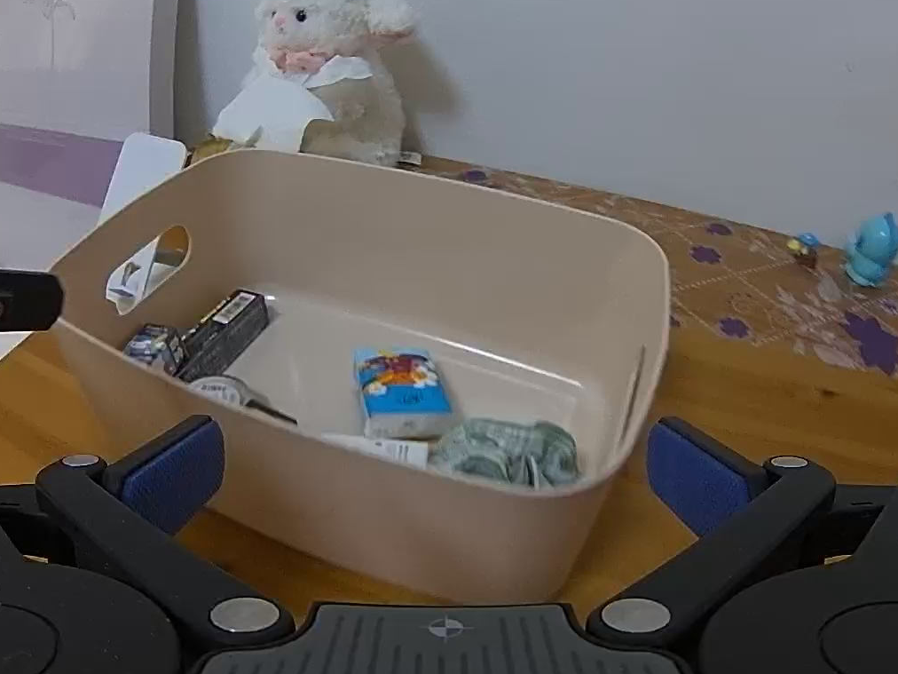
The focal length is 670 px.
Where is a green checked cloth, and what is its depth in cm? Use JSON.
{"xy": [510, 450], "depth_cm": 31.1}
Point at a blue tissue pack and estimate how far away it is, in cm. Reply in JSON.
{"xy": [401, 390], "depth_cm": 37.1}
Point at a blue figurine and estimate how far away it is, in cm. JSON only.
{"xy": [870, 250], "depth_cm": 52.2}
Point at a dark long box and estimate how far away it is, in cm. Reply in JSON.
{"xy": [228, 332], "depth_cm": 42.4}
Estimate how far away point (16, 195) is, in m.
0.838
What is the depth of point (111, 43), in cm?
68.2
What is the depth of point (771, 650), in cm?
4.8
